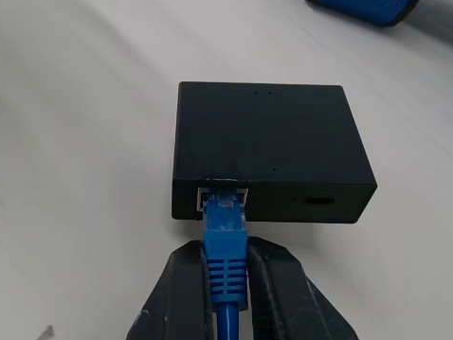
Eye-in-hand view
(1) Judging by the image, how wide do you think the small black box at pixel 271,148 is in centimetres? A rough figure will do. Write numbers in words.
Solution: six centimetres
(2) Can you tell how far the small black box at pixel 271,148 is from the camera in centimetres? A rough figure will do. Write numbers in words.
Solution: eleven centimetres
